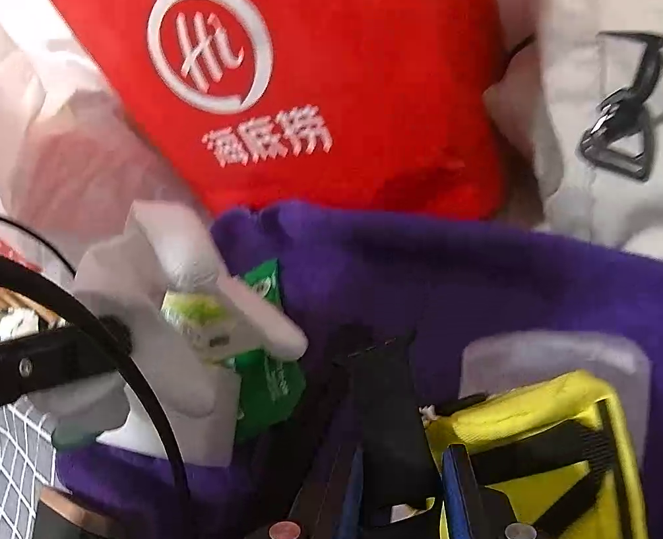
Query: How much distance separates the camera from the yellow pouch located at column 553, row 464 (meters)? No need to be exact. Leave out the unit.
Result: 0.10
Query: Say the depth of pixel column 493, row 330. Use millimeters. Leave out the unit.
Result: 181
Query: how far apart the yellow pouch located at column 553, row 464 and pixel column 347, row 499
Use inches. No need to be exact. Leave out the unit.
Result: 3
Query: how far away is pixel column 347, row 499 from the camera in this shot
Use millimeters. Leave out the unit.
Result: 86
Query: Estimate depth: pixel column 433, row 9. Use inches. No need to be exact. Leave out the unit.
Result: 5
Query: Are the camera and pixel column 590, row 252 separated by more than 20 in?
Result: nope
